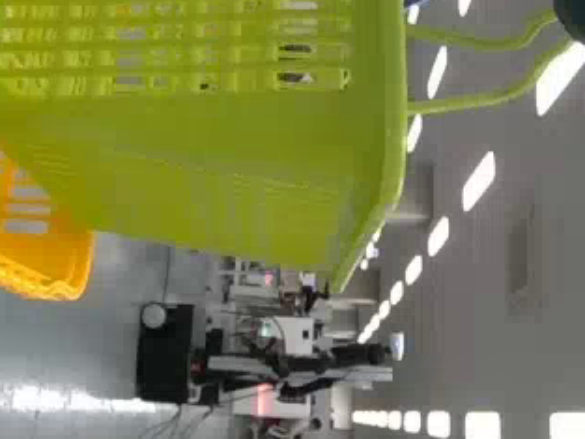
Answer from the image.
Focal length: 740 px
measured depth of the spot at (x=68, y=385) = 3.20 m
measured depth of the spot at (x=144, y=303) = 4.59 m
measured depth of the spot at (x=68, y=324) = 3.16 m
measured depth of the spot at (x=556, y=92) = 5.18 m
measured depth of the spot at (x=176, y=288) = 5.56 m
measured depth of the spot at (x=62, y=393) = 3.15 m
